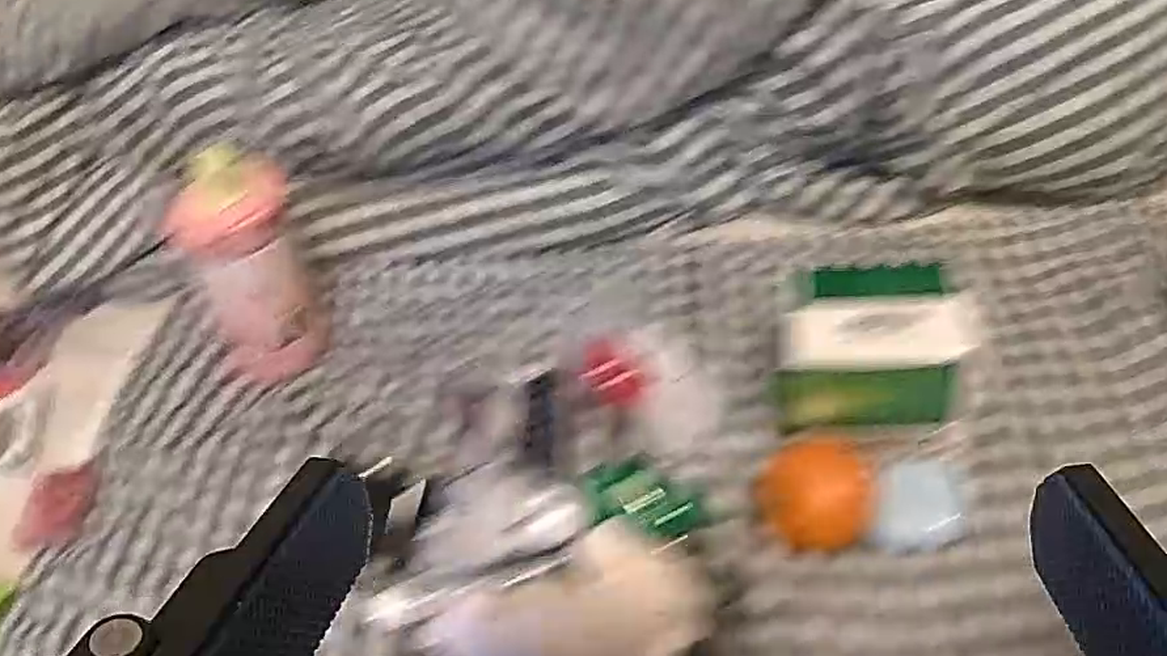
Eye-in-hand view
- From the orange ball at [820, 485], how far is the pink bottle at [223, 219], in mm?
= 381
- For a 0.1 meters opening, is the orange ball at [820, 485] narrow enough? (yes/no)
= yes
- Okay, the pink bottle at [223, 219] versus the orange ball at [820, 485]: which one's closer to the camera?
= orange ball
